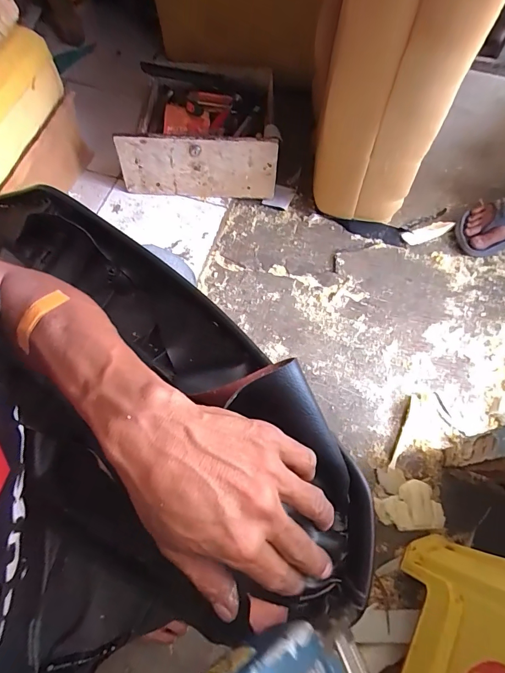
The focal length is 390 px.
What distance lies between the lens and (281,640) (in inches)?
8.07

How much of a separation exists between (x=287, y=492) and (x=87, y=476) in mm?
235

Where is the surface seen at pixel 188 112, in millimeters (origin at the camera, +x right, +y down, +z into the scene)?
(-152, -530, 924)

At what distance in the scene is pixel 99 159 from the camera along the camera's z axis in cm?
118.4

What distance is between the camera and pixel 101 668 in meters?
0.592

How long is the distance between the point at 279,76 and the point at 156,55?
1.164 feet

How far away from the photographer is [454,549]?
0.624 metres

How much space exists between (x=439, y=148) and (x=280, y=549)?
43.97 inches

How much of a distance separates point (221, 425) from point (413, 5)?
0.745 metres

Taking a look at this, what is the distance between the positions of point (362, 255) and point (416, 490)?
51.2cm

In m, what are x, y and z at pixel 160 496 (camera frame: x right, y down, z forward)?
(-0.053, 0.092, 0.223)

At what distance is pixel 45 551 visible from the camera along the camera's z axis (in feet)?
1.432

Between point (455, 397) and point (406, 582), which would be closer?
point (406, 582)

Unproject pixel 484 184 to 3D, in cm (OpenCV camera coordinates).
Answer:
(58.9, -38.6, 99.1)

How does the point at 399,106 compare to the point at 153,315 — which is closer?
the point at 153,315

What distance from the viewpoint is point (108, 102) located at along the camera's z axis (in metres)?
1.139

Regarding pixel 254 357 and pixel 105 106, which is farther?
pixel 105 106

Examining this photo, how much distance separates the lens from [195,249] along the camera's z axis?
35.65 inches

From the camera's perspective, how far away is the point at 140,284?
449 mm

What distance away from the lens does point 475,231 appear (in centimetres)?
91.9

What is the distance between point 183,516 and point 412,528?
0.598m

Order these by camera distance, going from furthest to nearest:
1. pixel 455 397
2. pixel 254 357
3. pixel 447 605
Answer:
pixel 455 397 → pixel 447 605 → pixel 254 357

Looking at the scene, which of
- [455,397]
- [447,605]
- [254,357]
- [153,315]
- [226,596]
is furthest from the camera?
[455,397]
